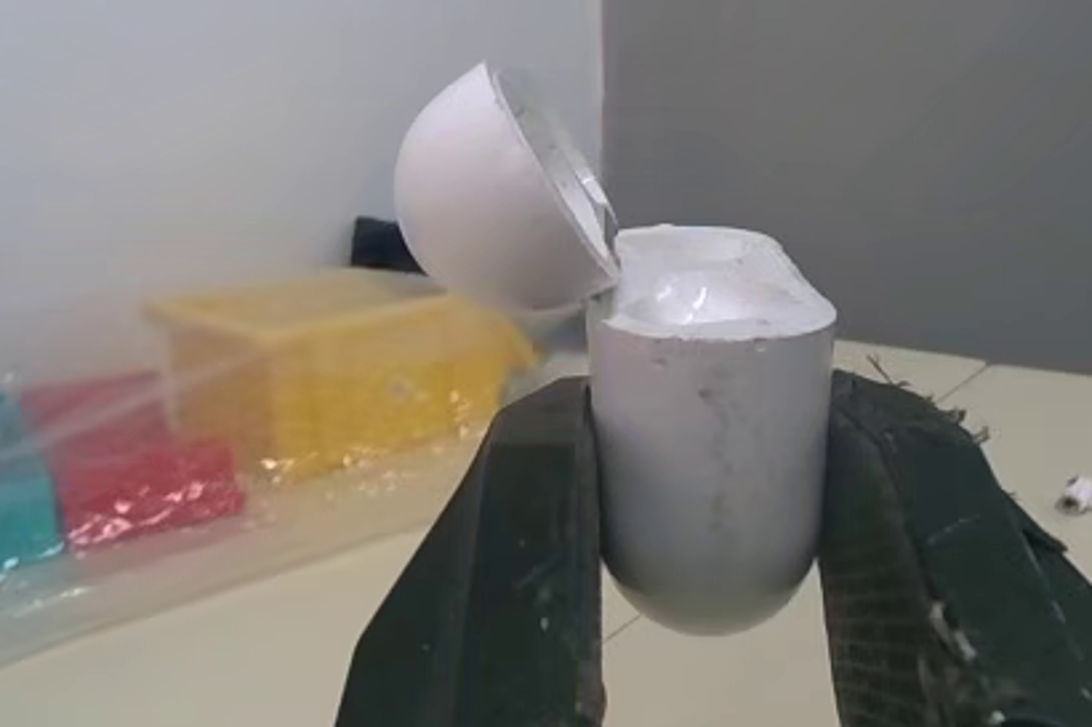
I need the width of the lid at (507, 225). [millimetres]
17 mm

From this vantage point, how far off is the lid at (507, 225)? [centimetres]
8.4 cm

